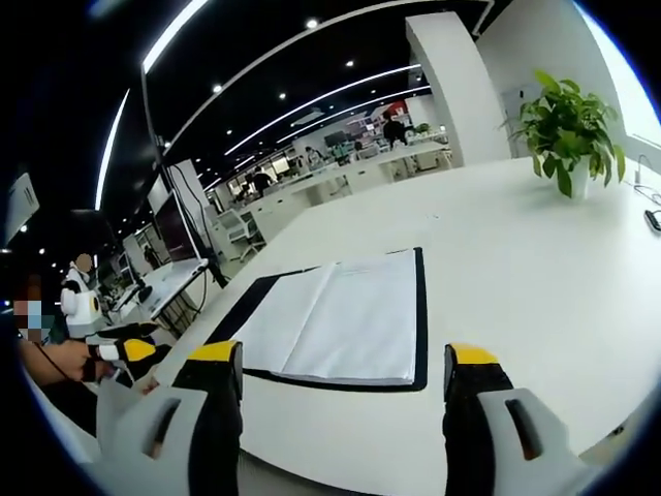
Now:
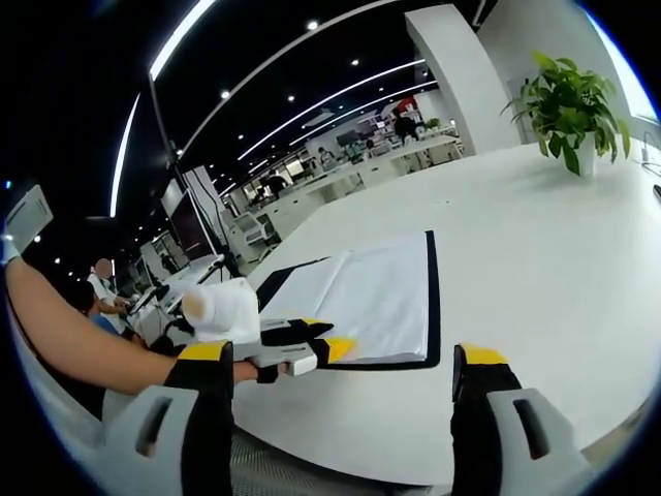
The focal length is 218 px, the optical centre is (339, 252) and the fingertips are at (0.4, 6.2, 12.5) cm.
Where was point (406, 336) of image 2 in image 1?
[394, 358]
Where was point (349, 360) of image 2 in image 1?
[338, 379]
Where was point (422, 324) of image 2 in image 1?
[410, 348]
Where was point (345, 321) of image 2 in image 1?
[333, 339]
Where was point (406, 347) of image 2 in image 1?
[394, 371]
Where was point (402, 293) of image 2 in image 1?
[390, 313]
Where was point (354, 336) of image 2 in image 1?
[342, 355]
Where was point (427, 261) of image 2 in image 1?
[415, 280]
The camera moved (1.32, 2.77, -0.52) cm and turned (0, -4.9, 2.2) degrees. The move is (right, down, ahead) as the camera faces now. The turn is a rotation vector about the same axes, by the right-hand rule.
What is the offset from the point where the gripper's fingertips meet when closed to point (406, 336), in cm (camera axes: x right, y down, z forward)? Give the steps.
In image 1: (394, 358)
Lens distortion: too large to triangulate
Depth by eye ≈ 23.1 cm
Right of the camera ≈ 7.7 cm
Down from the camera ≈ 9.6 cm
Offset = (right, down, depth) - fingertips = (7.7, 9.6, 23.1) - (0.4, 6.2, 12.5) = (7.3, 3.4, 10.6) cm
Is that point where the fingertips would close? no
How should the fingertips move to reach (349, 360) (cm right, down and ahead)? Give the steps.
In image 1: (338, 379)
Lens distortion: too large to triangulate
Depth by eye ≈ 24.6 cm
Right of the camera ≈ 1.2 cm
Down from the camera ≈ 13.2 cm
Offset = (right, down, depth) - fingertips = (1.2, 13.2, 24.6) - (0.4, 6.2, 12.5) = (0.8, 7.0, 12.1) cm
Is that point where the fingertips would close? no
